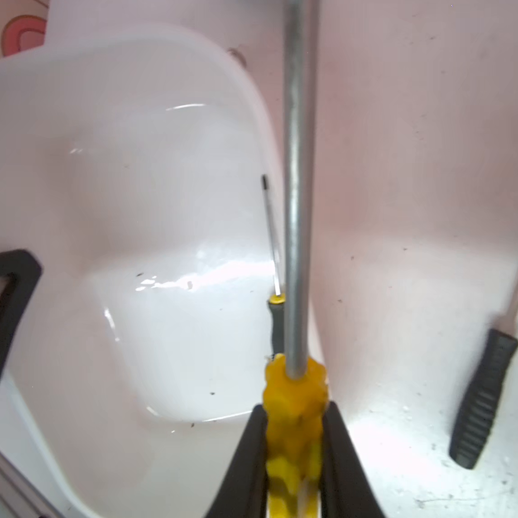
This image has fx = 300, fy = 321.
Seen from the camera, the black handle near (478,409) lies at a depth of 16.7 centimeters.
